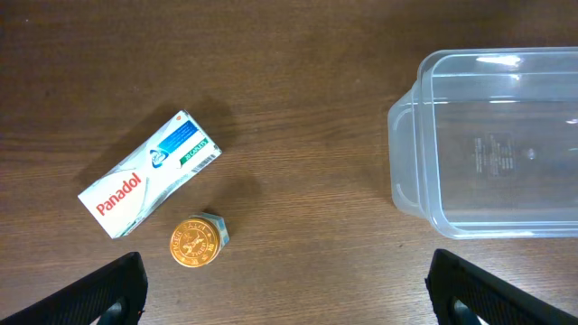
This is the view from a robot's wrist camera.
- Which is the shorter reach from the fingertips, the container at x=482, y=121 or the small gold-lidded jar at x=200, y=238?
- the small gold-lidded jar
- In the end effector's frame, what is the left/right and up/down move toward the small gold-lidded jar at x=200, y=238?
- left 0.072 metres, down 0.085 metres
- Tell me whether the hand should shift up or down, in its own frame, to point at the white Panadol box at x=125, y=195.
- down
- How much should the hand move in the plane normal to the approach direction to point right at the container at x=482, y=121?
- right 0.202 metres, down 0.023 metres
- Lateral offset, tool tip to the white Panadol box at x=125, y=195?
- left 0.144 metres
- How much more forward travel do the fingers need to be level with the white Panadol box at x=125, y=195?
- 0.145 metres
